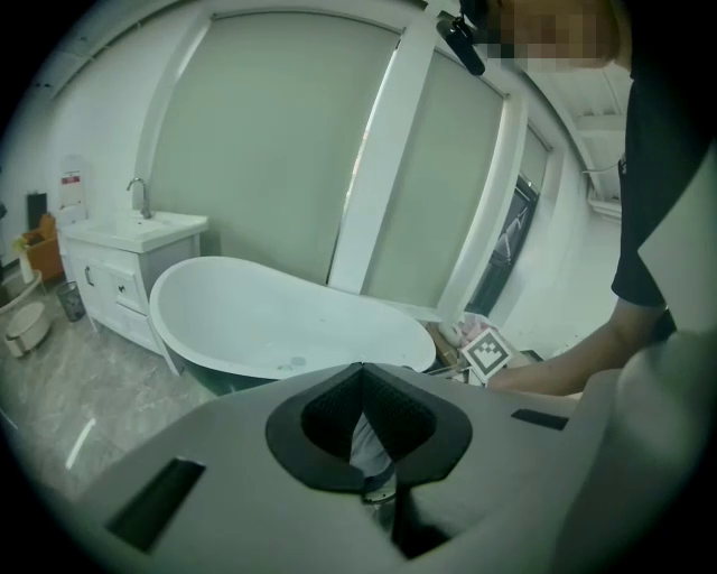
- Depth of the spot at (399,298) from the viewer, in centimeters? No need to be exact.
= 145
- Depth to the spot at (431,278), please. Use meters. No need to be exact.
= 1.42
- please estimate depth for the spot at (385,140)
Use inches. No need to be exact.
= 32
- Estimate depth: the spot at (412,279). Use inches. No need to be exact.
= 55
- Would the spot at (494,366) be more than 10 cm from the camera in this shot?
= Yes
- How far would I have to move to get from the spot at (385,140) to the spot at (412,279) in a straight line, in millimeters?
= 1035
